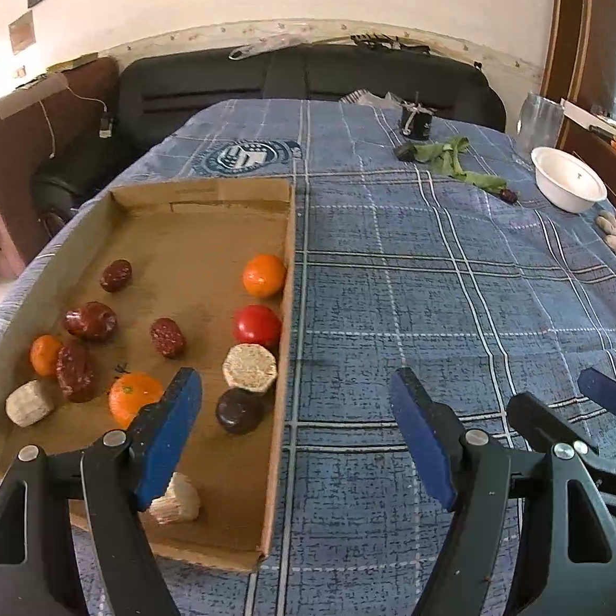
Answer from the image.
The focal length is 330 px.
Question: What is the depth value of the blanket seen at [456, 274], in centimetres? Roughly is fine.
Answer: 27 centimetres

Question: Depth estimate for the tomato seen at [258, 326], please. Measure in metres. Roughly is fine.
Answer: 0.19 metres

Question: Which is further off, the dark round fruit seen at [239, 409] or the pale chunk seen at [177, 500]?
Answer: the dark round fruit

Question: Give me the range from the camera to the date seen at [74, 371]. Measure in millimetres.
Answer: 162 millimetres

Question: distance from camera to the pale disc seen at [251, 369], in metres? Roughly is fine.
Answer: 0.18 metres

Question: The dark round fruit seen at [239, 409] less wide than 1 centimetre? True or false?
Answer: false

